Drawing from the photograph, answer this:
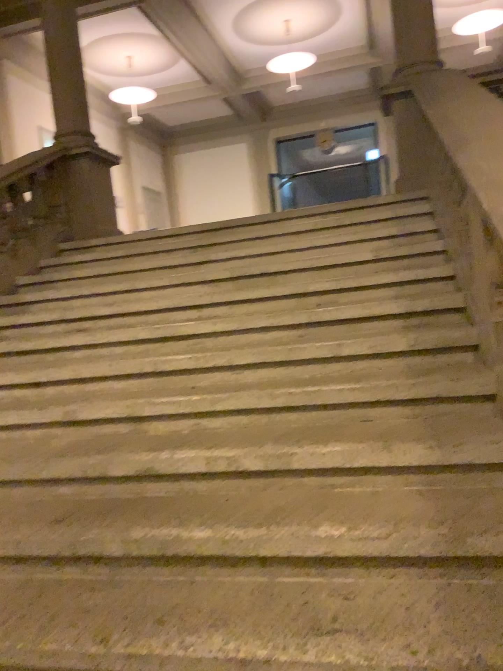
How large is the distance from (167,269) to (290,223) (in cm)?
106

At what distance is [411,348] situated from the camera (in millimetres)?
2529

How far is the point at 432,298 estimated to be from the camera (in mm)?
2775

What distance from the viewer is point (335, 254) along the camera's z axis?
11.9 ft

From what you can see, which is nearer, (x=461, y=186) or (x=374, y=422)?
(x=374, y=422)

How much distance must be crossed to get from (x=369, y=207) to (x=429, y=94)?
3.15ft

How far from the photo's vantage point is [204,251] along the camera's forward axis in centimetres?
419

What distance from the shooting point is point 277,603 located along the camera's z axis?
1.55m

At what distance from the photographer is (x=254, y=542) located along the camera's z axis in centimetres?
170

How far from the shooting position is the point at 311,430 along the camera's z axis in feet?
7.09

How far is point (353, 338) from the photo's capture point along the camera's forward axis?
8.87 feet

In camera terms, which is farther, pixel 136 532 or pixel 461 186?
pixel 461 186

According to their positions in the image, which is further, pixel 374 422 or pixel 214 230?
pixel 214 230

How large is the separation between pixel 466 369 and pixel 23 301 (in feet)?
9.76

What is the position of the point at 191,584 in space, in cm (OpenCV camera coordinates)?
(-18, 79, 171)

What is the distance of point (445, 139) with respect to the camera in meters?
2.46

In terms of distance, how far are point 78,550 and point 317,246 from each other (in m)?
2.58

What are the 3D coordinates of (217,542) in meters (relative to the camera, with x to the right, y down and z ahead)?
(-0.10, 0.67, 1.73)

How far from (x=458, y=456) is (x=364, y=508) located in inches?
14.6

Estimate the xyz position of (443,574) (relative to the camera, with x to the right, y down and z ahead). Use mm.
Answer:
(546, 697, 1579)

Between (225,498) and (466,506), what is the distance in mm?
789

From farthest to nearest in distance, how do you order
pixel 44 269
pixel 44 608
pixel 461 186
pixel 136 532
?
pixel 44 269 → pixel 461 186 → pixel 136 532 → pixel 44 608

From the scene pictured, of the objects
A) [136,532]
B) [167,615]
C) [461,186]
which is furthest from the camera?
[461,186]
